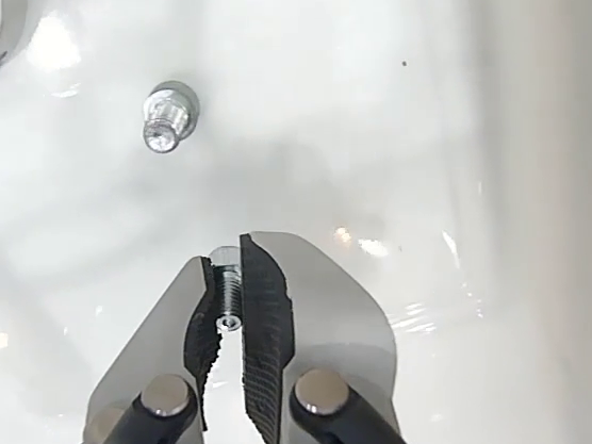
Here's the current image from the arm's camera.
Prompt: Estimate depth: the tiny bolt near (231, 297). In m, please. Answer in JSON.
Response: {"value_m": 0.124}

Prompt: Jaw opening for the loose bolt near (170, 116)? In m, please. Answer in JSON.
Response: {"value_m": 0.013}

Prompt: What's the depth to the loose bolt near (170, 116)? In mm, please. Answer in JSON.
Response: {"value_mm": 117}

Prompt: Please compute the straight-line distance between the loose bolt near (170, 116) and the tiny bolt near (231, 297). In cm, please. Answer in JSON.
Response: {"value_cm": 4.4}

